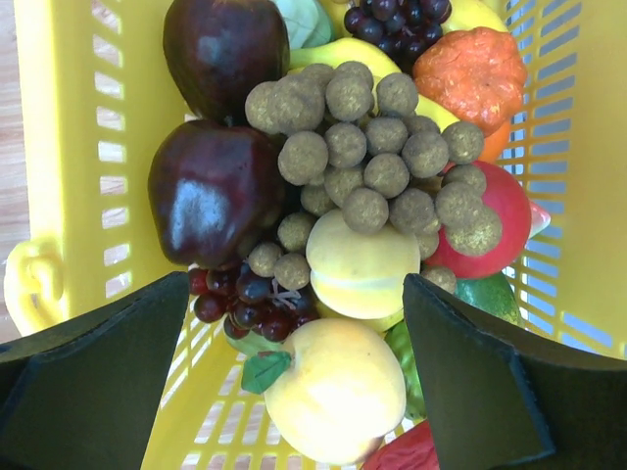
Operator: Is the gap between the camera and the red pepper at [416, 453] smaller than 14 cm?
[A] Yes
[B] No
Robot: [B] No
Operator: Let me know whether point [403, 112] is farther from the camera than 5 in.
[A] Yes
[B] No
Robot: [A] Yes
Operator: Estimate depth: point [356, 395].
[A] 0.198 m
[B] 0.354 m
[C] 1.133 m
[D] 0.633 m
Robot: [A] 0.198 m
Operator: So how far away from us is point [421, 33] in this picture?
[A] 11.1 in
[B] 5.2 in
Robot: [A] 11.1 in
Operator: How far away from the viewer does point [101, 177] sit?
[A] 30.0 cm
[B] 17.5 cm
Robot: [B] 17.5 cm
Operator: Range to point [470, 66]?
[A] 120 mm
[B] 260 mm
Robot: [B] 260 mm
